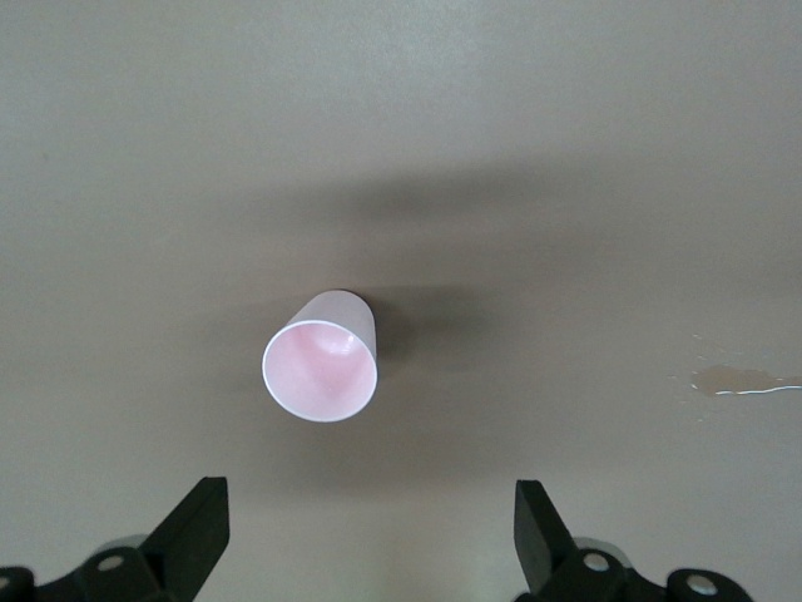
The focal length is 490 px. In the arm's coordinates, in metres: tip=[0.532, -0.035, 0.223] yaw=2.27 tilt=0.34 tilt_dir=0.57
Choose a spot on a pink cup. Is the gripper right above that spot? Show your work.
Pink cup: at (318, 363)
Where the gripper would land: (403, 263)
Offset right in the picture: about -0.066 m
Offset up in the picture: about -0.072 m
Picture right, in the arm's axes = (cos(yaw), sin(yaw)) = (cos(2.27), sin(2.27)) = (-0.644, 0.765)
Picture up, in the arm's axes = (-sin(yaw), cos(yaw)) = (-0.765, -0.644)
Move = offset right * picture right + offset up * picture up = -0.066 * (-0.644, 0.765) + (-0.072) * (-0.765, -0.644) = (0.098, -0.004) m
Target = tip + move = (0.532, -0.035) + (0.098, -0.004) = (0.630, -0.039) m
Distance to move = sqrt(0.098^2 + (-0.004)^2) = 0.098 m
Lined up (within 0.02 m)? 0.098 >= 0.02, so no
